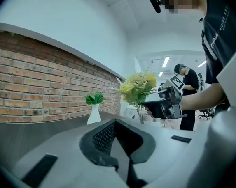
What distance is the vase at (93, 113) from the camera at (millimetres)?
Its depth is about 450 mm.
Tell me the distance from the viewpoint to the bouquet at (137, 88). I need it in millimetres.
About 191 mm.
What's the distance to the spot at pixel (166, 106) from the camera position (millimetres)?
I'd say 193 mm.
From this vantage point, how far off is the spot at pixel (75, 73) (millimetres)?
About 568 mm.
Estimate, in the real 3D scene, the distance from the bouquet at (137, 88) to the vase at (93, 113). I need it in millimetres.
It comes to 395 mm.
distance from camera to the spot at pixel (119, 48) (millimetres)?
It's 1138 mm away.
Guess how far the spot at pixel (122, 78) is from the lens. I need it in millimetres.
1484 mm or so.
